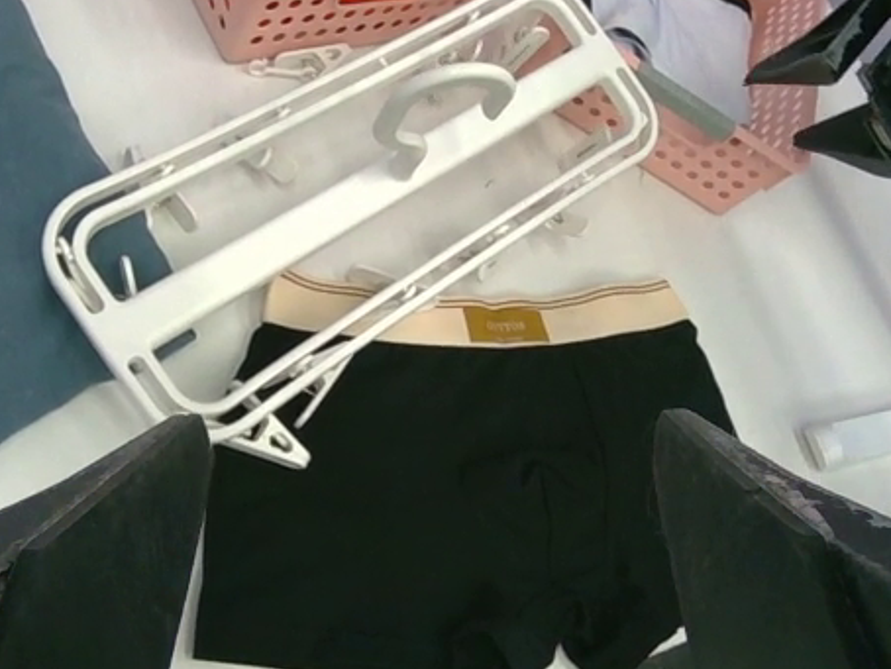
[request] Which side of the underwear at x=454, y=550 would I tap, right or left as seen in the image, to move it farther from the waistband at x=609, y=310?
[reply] Right.
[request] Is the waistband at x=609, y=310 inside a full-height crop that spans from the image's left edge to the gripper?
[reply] No.
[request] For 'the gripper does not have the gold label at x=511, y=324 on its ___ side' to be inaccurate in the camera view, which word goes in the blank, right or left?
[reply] Right.
